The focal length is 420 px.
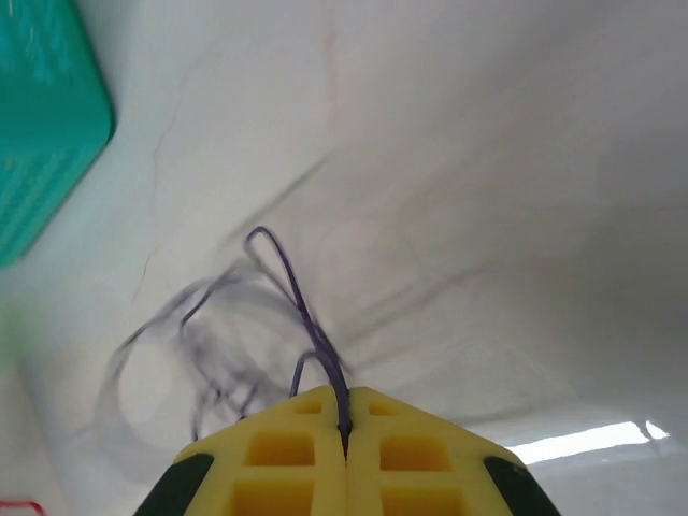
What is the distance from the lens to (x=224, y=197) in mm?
172

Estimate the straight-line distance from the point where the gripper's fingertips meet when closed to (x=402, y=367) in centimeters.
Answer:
4.5

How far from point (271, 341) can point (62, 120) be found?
13.4 centimetres

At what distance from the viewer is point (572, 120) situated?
0.322ft

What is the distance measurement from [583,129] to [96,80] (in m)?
0.214

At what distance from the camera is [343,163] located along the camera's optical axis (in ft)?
0.448

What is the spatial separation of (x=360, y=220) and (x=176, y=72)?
11.0 centimetres

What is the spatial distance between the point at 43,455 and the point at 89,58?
1.067ft

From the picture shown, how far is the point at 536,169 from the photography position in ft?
0.341

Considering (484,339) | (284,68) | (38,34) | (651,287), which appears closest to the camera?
(651,287)

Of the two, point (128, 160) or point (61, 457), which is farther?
point (61, 457)

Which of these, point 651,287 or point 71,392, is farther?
point 71,392

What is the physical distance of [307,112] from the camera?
142mm

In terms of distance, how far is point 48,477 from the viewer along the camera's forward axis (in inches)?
13.85

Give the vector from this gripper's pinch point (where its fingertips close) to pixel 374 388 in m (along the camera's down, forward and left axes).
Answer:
(0.011, 0.049, -0.010)

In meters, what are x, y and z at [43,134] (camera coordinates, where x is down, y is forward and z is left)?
(-0.053, 0.178, 0.127)

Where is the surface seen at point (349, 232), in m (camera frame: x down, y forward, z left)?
(-0.008, 0.139, -0.003)

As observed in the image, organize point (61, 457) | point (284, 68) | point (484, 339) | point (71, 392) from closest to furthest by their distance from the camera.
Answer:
point (484, 339) → point (284, 68) → point (71, 392) → point (61, 457)

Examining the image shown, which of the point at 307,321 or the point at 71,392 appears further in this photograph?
the point at 71,392

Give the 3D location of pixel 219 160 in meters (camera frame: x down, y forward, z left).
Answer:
(-0.039, 0.171, 0.049)

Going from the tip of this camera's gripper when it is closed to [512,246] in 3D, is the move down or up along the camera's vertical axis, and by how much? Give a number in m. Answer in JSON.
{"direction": "up", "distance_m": 0.037}

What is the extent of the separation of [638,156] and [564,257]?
2.7 cm

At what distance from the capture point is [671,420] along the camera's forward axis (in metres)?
0.096

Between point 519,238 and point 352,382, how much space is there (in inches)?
2.97

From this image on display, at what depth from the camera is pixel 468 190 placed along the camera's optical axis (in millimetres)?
115

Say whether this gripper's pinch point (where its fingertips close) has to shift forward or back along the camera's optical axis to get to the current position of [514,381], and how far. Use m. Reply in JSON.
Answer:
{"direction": "forward", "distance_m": 0.021}

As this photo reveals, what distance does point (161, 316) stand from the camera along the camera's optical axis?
0.699ft
